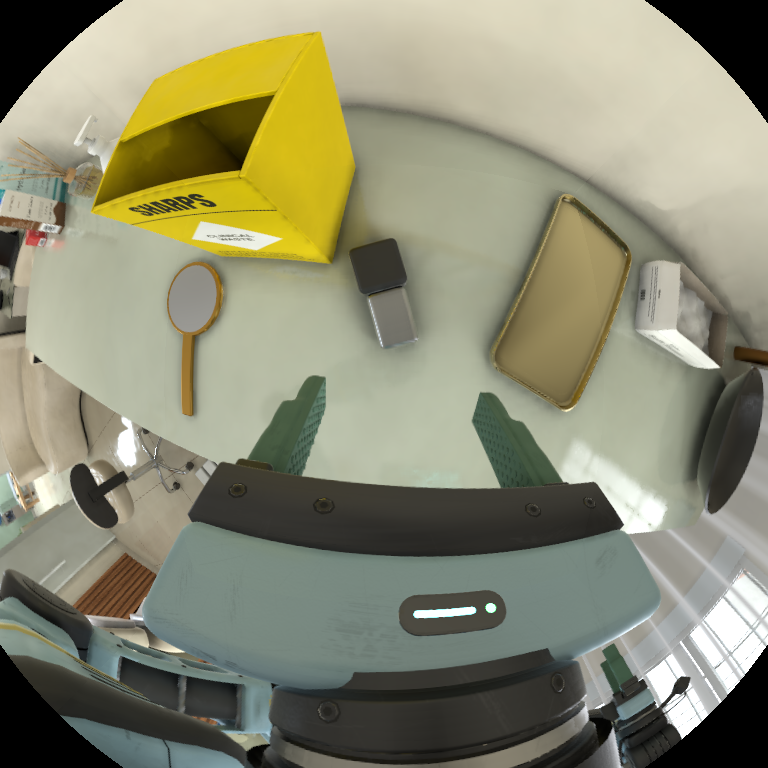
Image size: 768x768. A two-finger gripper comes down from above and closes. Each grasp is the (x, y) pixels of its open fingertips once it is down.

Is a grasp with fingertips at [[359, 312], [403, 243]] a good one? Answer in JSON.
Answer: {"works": true}

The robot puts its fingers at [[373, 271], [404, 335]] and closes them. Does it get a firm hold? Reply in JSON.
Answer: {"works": false, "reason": "too_narrow"}

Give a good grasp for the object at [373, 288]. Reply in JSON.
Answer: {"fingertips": [[353, 305], [417, 289]]}

